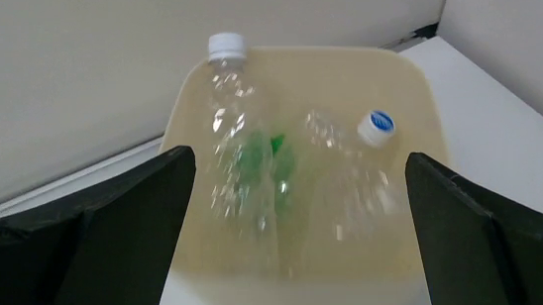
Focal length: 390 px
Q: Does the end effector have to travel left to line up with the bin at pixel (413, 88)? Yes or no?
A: no
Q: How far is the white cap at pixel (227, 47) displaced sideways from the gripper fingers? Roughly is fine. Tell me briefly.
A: Something like 3 in left.
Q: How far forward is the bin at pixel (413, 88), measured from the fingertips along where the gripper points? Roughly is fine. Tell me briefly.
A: The bin at pixel (413, 88): 6 in.
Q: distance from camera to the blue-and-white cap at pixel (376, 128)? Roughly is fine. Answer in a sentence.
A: Its depth is about 14 in.
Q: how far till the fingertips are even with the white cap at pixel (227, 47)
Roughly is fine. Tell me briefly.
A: About 7 in along the axis.
